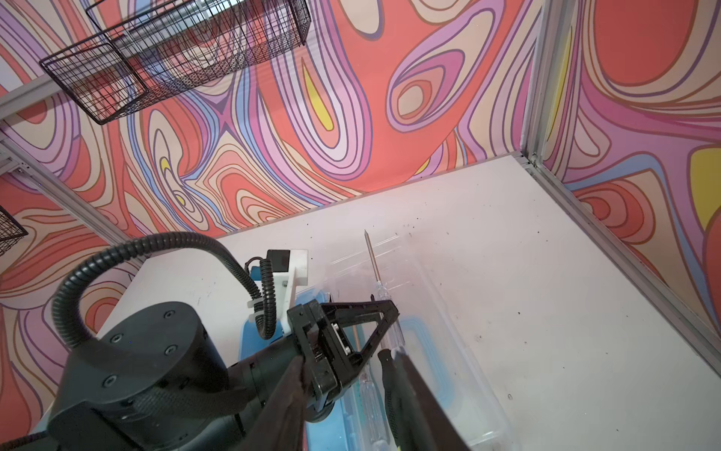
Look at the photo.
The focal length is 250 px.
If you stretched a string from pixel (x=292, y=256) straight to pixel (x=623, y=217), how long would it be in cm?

roughly 55.3 cm

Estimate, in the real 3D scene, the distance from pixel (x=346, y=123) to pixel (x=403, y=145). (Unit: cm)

roughly 15.1 cm

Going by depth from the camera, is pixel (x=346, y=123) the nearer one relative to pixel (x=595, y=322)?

no

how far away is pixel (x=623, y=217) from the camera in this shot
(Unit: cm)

roughly 42.8 cm

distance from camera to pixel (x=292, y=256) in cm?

roughly 27.4 cm

